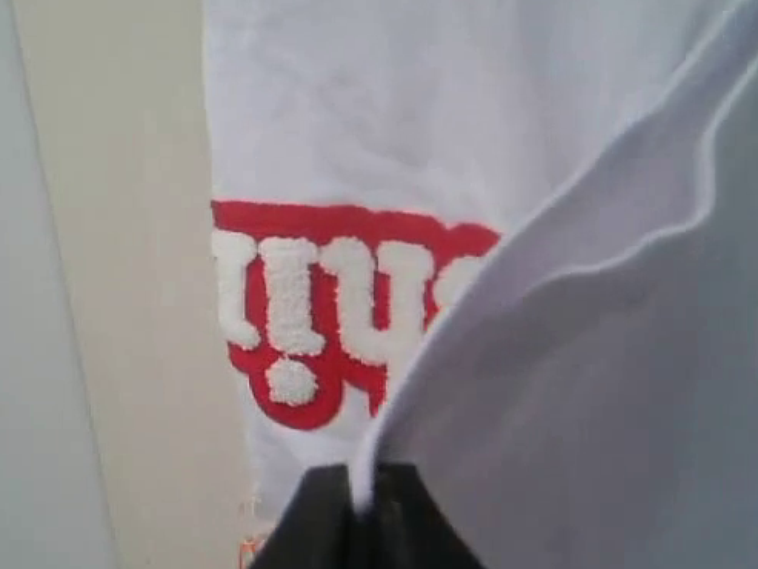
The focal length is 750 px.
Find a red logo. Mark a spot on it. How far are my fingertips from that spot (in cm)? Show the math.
Where the fingertips would meet: pixel (361, 523), depth: about 12.0 cm
Red logo: pixel (331, 292), depth: about 26.8 cm
Ahead = object depth - fingertip depth = 26.8 - 12.0 = 14.8 cm
Right of the fingertips: about -0.9 cm
Down from the fingertips: about -4.2 cm
Total distance = sqrt(ahead^2 + right^2 + down^2) = sqrt(14.8^2 + (-0.9)^2 + (-4.2)^2) = 15.4 cm
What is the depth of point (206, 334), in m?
0.376
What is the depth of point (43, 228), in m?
0.472
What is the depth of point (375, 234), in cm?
25.8
